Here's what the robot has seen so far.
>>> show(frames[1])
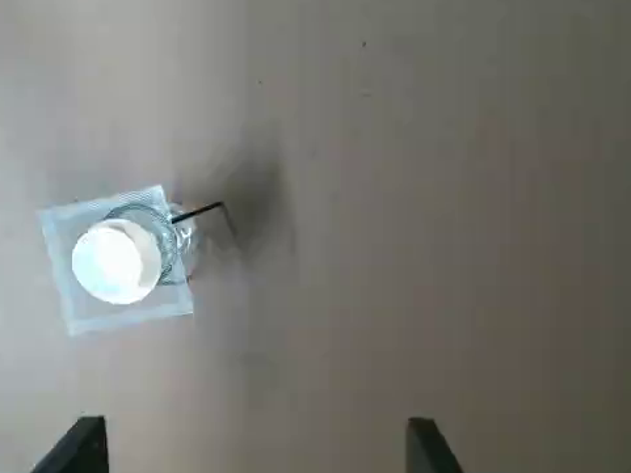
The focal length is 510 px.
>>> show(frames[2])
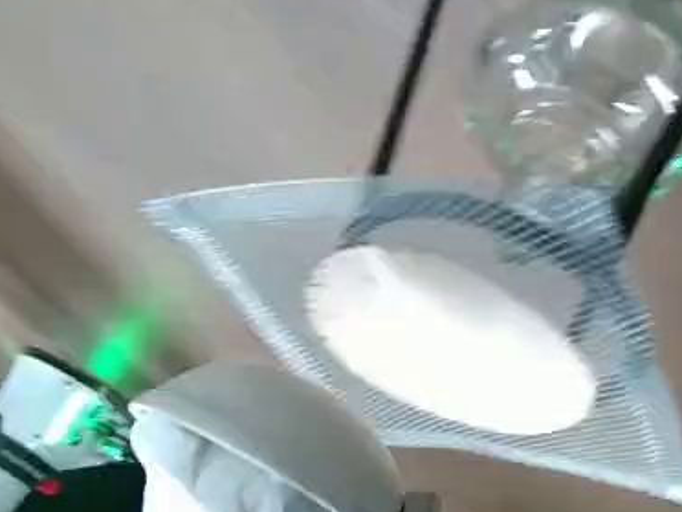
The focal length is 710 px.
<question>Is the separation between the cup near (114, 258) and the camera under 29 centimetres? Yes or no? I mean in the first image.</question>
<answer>No</answer>
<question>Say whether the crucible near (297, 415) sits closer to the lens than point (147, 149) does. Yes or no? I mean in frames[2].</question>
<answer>Yes</answer>
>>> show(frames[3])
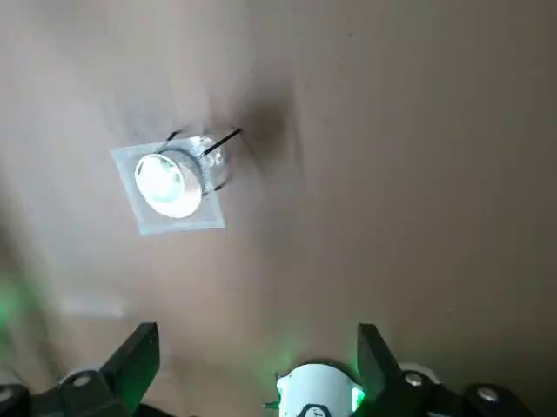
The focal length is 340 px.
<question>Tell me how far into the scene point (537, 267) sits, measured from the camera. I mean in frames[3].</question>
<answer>54.0 centimetres</answer>
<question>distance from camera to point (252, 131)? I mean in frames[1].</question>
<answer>58.3 centimetres</answer>
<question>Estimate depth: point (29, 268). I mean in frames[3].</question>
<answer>74.2 centimetres</answer>
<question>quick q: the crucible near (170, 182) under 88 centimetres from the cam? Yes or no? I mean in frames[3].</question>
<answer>Yes</answer>
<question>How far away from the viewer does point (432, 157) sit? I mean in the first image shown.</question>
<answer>58.0 centimetres</answer>
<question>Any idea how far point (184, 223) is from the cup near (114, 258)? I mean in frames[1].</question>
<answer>10.8 centimetres</answer>
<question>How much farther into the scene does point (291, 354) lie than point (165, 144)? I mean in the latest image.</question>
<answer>29.2 centimetres</answer>
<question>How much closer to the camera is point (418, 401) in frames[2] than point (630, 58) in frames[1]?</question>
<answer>34.1 centimetres</answer>
